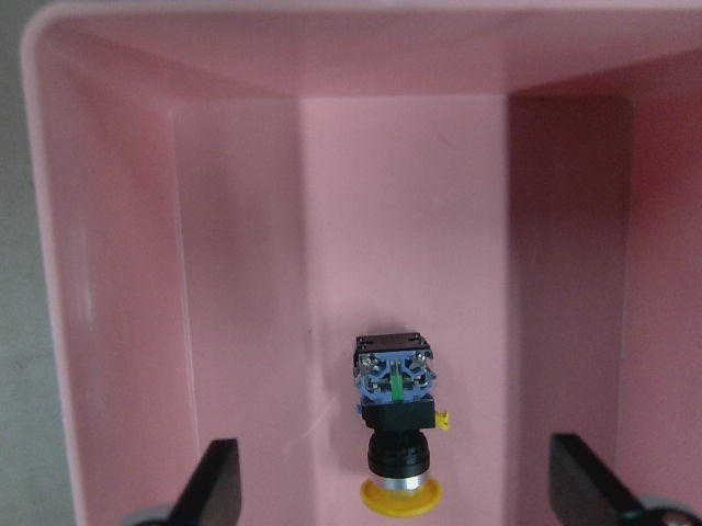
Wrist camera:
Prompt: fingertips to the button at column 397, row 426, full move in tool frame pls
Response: 0.3 inches right, 0.8 inches down, 2.5 inches forward

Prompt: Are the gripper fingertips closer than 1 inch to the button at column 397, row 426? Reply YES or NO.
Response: NO

